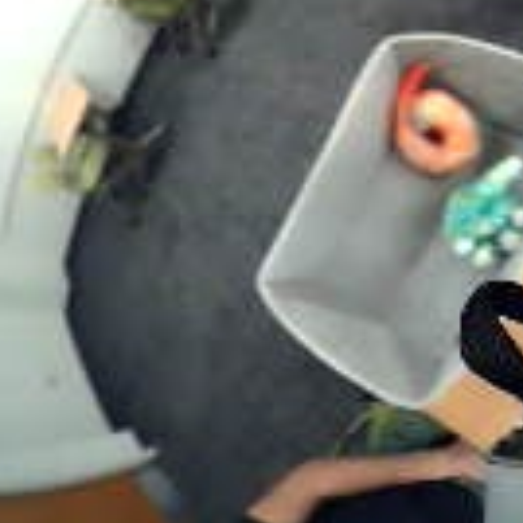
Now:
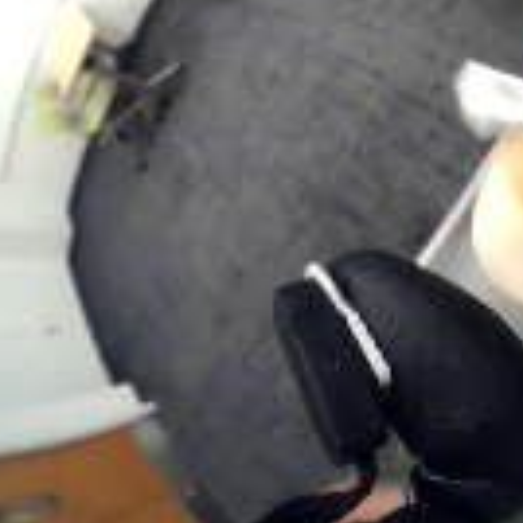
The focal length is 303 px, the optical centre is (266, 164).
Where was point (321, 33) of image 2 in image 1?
[290, 88]
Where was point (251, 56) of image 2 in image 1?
[230, 114]
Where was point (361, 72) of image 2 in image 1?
[322, 124]
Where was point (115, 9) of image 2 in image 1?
[104, 76]
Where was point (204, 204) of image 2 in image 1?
[194, 254]
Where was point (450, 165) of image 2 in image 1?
hidden
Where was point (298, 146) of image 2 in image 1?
[277, 190]
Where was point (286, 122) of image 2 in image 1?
[265, 170]
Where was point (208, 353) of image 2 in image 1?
[208, 399]
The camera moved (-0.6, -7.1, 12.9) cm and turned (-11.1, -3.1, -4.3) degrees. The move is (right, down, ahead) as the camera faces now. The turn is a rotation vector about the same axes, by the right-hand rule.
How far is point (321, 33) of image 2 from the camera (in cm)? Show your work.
Same point in image 1: (290, 88)
Lens distortion: too large to triangulate
Estimated depth ≈ 138.0 cm
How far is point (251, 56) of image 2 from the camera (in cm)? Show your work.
Same point in image 1: (230, 114)
Lens distortion: small
With the camera's turn undone = (230, 114) rotated by (11.1, 3.1, 4.3) degrees = (251, 49)
Shift in y = 49 - 56 = -7 px, too small to triangulate
Estimated depth ≈ 163.7 cm
